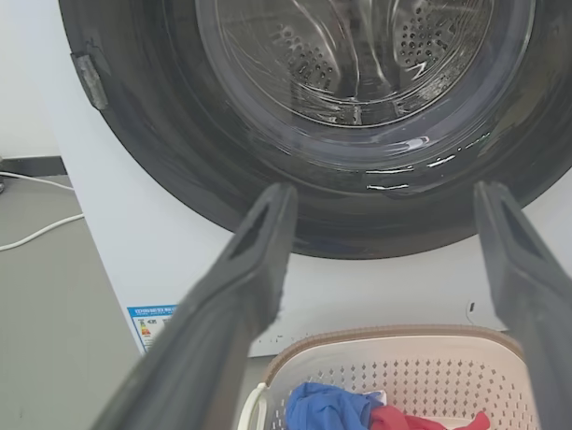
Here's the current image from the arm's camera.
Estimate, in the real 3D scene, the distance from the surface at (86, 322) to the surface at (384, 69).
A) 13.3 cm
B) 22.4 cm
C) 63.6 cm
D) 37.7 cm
C
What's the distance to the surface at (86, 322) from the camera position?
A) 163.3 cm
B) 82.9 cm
B
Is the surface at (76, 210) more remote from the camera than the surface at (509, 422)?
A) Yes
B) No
A
